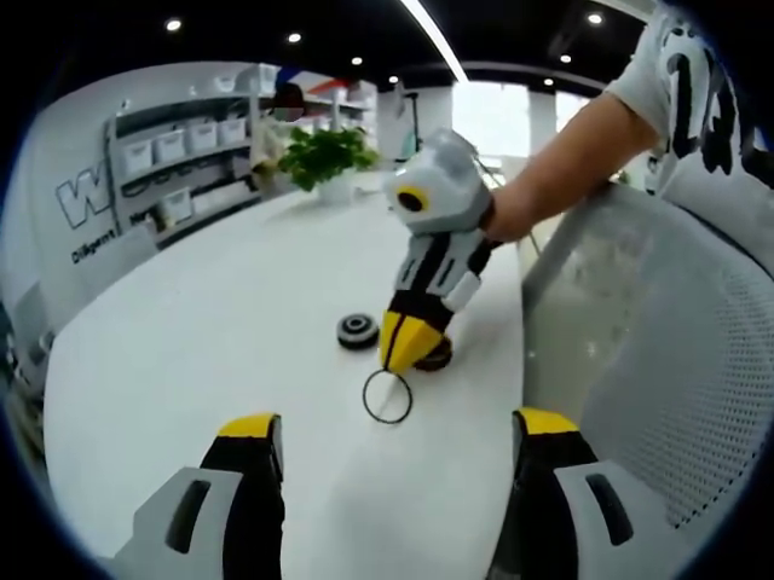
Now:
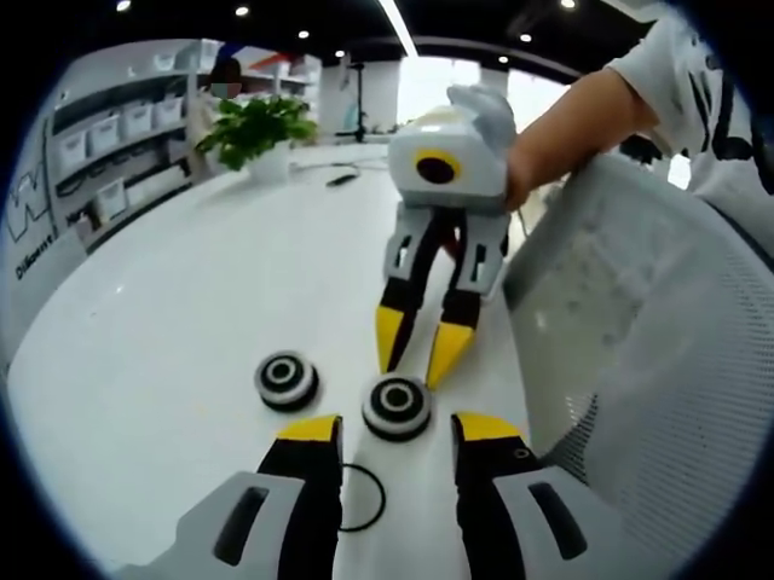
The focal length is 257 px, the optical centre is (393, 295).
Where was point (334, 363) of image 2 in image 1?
hidden
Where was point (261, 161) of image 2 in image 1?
[330, 185]
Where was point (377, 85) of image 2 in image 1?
[432, 111]
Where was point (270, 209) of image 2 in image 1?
[340, 227]
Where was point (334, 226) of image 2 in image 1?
[395, 244]
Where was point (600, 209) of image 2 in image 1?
[598, 226]
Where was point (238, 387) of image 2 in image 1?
[319, 343]
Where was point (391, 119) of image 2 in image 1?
hidden
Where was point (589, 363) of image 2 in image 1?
[583, 346]
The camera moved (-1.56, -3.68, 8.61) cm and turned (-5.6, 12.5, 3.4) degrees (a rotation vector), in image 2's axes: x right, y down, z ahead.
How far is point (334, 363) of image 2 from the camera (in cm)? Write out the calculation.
In image 1: hidden, so can't triangulate
Depth by eye ≈ 18.7 cm
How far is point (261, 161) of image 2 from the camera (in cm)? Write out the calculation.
In image 1: (330, 185)
Lens distortion: too large to triangulate
Depth by eye ≈ 62.1 cm
